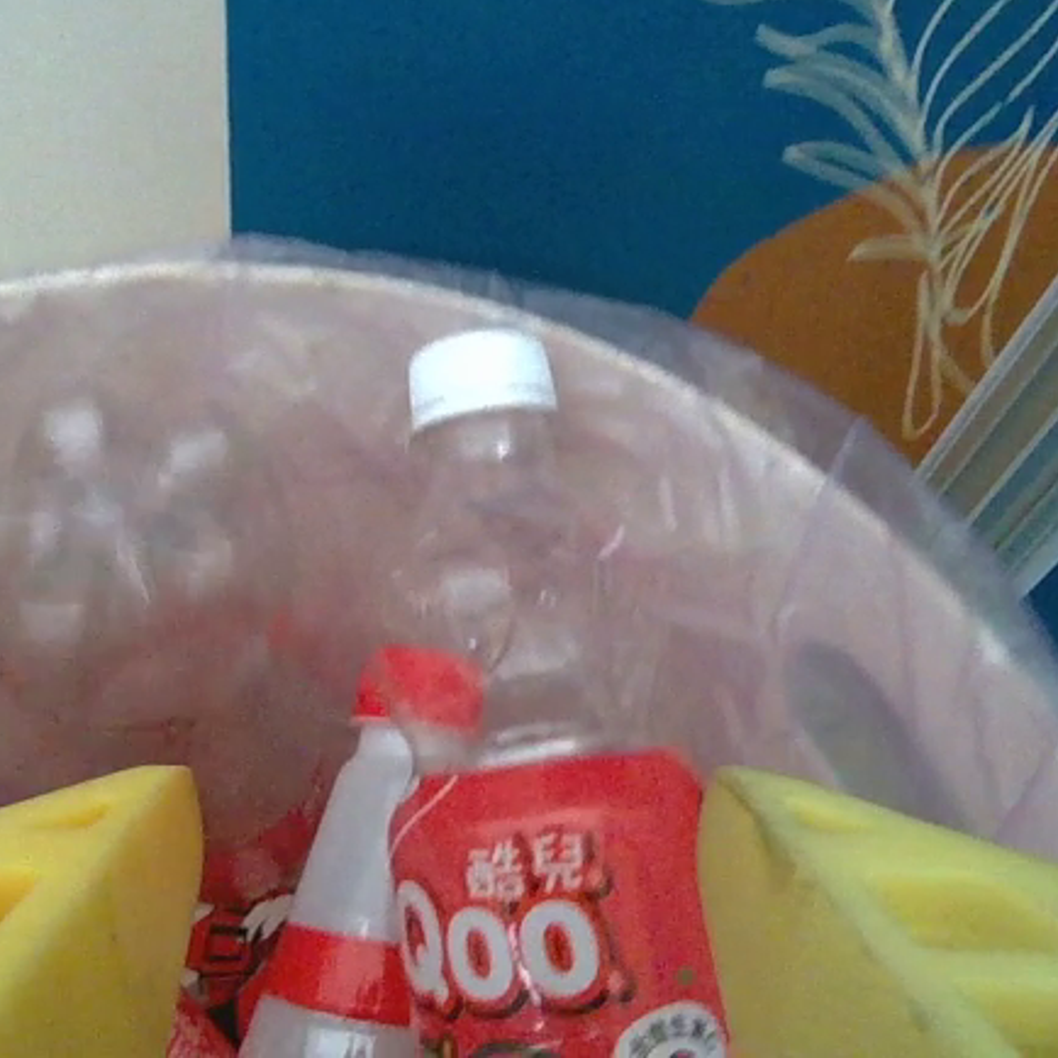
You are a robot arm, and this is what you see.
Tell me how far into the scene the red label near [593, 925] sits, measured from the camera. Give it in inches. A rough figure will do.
around 6in

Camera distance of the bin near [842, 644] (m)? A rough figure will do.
around 0.19m

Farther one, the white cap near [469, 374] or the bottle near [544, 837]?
the white cap

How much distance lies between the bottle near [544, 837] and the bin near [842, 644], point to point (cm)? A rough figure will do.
around 7cm

